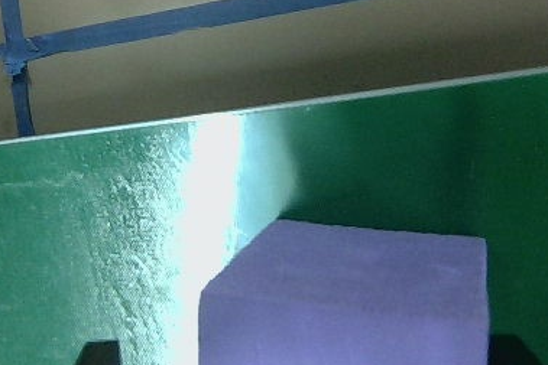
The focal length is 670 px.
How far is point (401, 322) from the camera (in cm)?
13.3
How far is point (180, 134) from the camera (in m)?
0.205
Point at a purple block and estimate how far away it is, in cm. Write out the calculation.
Pixel: (346, 335)
Opposite edges: (200, 341), (487, 347)
Size in the image = sqrt((487 - 200)^2 + (347 - 341)^2) = 287 px
Actual size: about 5.9 cm
Depth = focal length * actual size / size in the image = 670 * 5.9 / 287 = 13.8 cm
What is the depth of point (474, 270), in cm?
15.7
